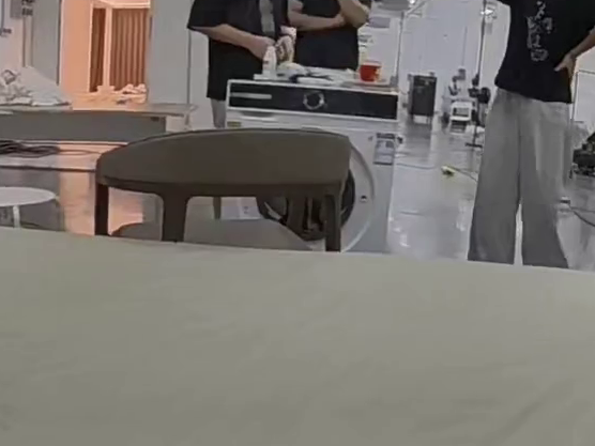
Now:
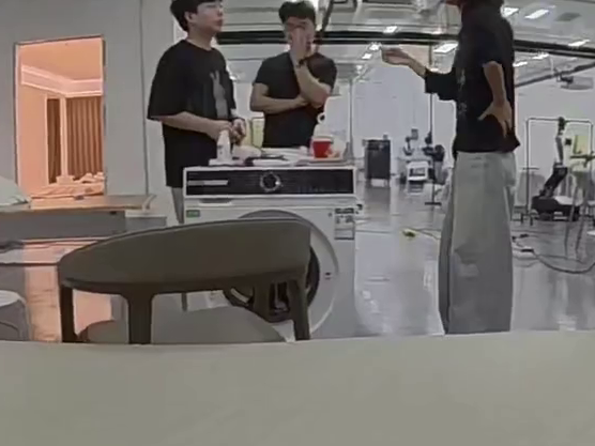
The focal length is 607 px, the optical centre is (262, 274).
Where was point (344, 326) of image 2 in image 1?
[375, 249]
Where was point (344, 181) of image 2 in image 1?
[387, 106]
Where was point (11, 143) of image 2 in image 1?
[54, 48]
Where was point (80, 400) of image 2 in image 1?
[111, 286]
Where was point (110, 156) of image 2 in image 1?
[153, 68]
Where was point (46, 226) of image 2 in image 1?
[86, 128]
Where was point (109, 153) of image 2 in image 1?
[153, 65]
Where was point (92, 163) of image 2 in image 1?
[135, 74]
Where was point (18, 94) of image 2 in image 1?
[65, 1]
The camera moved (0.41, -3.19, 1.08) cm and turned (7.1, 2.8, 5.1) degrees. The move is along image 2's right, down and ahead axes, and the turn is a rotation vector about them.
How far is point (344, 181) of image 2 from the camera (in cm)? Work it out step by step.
Same point in image 1: (387, 106)
Lens distortion: too large to triangulate
Depth ≈ 204.5 cm
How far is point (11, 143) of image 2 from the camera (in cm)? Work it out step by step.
Same point in image 1: (54, 48)
Lens distortion: too large to triangulate
Depth ≈ 689.6 cm
